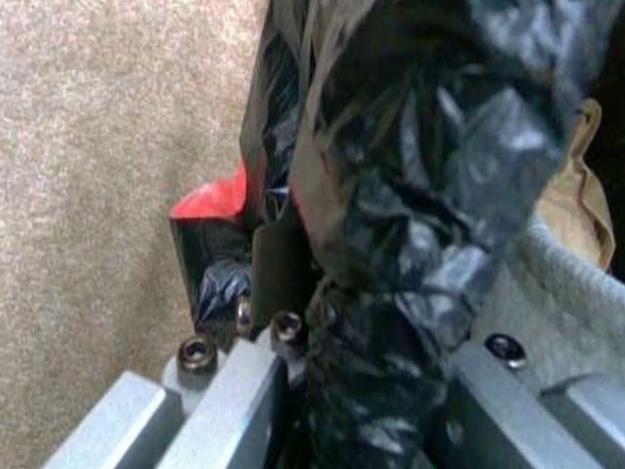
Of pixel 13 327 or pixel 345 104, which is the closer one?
pixel 345 104

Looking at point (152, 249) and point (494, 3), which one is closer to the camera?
point (494, 3)

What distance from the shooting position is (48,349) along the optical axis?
26.9cm

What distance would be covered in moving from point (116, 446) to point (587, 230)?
25.1 cm

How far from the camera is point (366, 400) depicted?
0.245 ft

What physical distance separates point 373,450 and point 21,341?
0.860 ft

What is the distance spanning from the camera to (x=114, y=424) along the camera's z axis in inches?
2.84

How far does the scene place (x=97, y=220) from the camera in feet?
0.98

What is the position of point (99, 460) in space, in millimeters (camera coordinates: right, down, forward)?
(-31, 25, 66)

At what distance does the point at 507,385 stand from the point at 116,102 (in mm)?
312

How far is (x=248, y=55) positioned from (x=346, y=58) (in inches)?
13.54

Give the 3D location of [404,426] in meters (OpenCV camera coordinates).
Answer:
(0.014, 0.023, 0.076)

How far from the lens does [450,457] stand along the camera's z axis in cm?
8.9

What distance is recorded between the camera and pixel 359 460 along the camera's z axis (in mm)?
79

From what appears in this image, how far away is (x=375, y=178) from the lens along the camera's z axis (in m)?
0.06

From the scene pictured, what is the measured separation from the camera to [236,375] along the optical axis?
8.4 cm

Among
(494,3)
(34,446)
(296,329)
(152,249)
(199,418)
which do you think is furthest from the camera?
(152,249)

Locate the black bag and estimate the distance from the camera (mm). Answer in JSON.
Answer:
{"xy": [425, 159], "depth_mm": 61}
